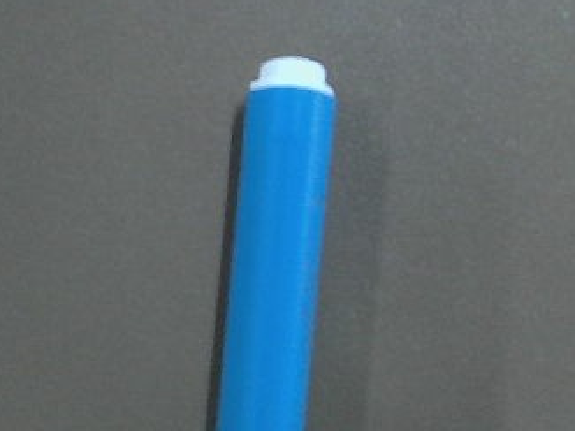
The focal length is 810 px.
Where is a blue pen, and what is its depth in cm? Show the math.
Pixel: (289, 118)
Edges: (224, 354), (308, 362)
Size in pixels = √((308 − 224)² + (362 − 354)²) = 84 px
Real size ≈ 1.5 cm
Distance = focal length × real size / size in pixels = 810 × 1.5 / 84 = 14.5 cm
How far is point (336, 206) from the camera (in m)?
0.152
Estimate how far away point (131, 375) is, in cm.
15.0
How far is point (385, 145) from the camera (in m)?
0.152
